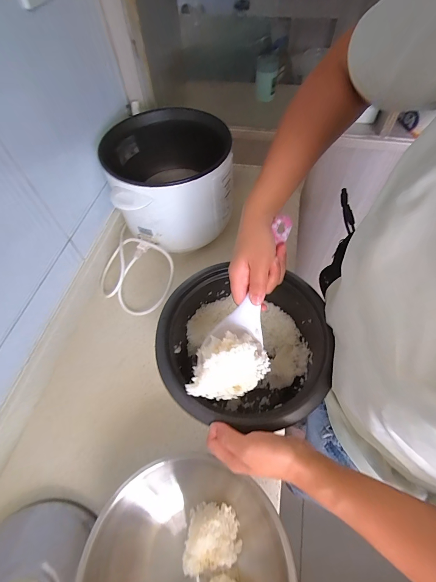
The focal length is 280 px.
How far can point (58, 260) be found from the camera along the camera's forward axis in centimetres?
47.7

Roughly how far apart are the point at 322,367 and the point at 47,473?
15.85 inches

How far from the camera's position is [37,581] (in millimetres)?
317

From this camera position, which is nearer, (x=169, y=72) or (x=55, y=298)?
(x=55, y=298)

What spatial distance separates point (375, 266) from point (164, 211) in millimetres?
373

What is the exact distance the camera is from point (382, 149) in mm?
589

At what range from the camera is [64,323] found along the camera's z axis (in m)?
0.488

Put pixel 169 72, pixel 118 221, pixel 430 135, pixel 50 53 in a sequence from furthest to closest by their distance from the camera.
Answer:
pixel 169 72 → pixel 118 221 → pixel 50 53 → pixel 430 135

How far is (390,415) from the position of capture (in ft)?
0.602

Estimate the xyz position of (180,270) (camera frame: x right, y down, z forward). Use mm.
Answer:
(-80, -44, 595)

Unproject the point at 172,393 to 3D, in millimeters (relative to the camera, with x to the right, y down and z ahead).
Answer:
(-58, 128, 352)

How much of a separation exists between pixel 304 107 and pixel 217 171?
0.590 ft

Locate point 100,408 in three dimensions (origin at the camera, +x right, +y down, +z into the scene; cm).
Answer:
(-18.3, 18.3, 43.4)

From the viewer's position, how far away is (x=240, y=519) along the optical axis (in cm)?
36.4

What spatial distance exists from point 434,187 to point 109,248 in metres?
0.546

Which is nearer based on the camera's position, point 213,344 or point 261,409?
point 213,344

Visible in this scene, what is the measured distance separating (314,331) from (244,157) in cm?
45.1

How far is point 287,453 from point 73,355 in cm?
37.6

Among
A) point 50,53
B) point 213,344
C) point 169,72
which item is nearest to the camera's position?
point 213,344

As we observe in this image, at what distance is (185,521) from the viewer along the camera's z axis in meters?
0.363

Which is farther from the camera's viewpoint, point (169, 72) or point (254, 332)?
point (169, 72)

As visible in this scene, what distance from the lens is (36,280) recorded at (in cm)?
45.6

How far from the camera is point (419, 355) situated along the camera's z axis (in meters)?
0.169
